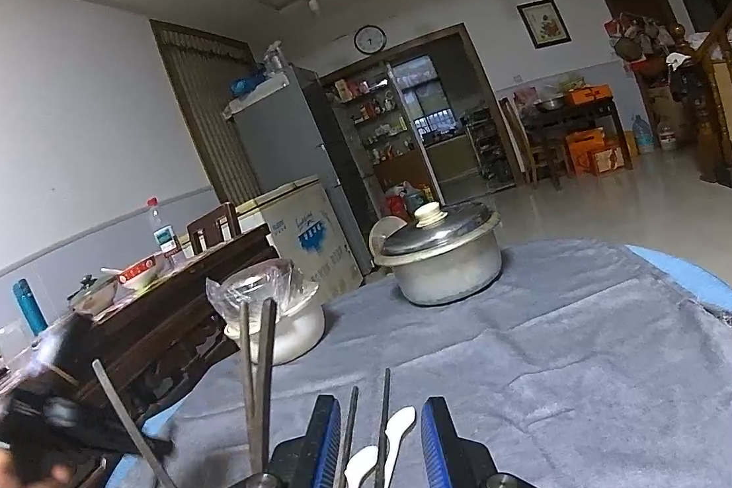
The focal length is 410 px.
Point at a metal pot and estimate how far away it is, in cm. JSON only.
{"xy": [444, 256], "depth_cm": 58.6}
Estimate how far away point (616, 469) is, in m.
0.237
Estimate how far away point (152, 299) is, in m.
0.695
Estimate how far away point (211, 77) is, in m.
2.824
